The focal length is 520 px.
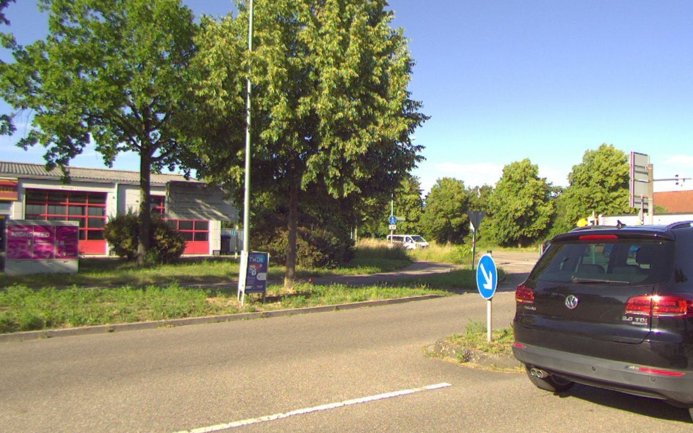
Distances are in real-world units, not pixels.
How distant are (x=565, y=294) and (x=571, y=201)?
63253 millimetres

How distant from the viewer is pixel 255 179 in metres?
13.3

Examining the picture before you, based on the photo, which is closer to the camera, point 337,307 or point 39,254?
point 337,307

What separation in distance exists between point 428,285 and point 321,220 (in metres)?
10.0

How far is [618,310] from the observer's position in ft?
13.6

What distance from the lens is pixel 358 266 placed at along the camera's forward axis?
23022 millimetres

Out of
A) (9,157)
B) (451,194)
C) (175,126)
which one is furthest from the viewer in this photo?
(451,194)

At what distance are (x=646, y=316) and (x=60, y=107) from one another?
1756 centimetres

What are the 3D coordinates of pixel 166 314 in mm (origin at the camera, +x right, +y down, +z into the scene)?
(-3512, 1830, 10009)

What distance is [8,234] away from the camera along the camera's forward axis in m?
15.8

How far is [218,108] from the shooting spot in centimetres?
1212

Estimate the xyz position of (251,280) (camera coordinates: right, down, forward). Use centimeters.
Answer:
(-216, 138, 1168)

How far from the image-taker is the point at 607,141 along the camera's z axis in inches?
2455

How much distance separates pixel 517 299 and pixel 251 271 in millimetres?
7683

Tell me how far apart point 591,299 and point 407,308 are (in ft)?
25.1

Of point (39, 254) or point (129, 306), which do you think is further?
point (39, 254)

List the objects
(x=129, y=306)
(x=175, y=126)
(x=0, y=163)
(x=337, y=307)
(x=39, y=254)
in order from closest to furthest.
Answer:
(x=129, y=306), (x=337, y=307), (x=175, y=126), (x=39, y=254), (x=0, y=163)

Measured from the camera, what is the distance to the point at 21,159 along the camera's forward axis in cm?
3337

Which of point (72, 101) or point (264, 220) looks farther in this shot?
point (264, 220)

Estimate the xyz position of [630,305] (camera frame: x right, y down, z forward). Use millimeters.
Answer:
(2198, 665, 4002)

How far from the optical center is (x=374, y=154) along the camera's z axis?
1439 centimetres

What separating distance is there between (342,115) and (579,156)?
59798 millimetres

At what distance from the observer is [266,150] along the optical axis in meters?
12.7
